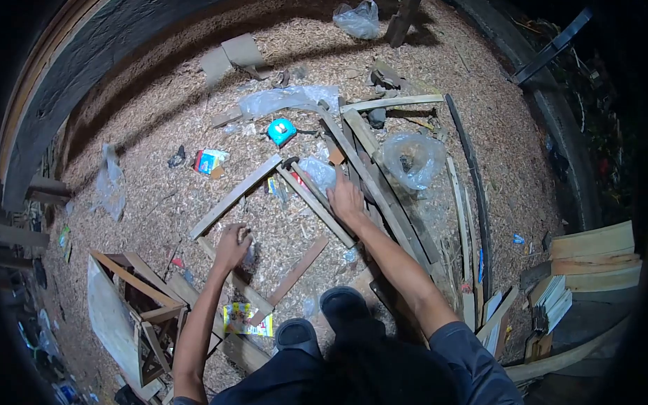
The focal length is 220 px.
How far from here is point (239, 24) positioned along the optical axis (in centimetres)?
56.2

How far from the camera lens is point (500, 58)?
921 millimetres

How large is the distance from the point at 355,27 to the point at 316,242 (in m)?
0.80

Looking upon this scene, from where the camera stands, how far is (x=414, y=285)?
32.5 centimetres

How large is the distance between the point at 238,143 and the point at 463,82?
0.98m

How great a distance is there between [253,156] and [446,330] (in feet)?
2.09

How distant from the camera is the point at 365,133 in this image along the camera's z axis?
1.922ft

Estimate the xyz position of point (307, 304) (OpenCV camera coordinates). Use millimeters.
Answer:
(-45, 288, 563)

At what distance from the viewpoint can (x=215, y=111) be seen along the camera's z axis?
631 millimetres

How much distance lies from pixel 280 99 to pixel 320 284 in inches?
23.16

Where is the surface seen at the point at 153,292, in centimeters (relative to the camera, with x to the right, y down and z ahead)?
(-47.7, 25.1, 42.2)

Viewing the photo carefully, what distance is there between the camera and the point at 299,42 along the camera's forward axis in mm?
639

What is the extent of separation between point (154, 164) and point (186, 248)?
1.070 ft

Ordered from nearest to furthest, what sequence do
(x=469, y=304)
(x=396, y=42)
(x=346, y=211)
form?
1. (x=346, y=211)
2. (x=469, y=304)
3. (x=396, y=42)

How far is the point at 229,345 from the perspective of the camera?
496mm

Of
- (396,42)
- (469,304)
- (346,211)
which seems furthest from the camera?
(396,42)

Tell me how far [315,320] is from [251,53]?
0.90m

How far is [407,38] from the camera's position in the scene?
28.21 inches

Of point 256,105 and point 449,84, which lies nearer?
point 256,105

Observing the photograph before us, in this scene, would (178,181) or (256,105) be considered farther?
(256,105)

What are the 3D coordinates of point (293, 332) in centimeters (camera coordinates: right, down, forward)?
(-8.1, 35.0, 50.0)

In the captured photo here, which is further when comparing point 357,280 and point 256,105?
point 256,105

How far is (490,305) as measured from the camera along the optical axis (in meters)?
0.54
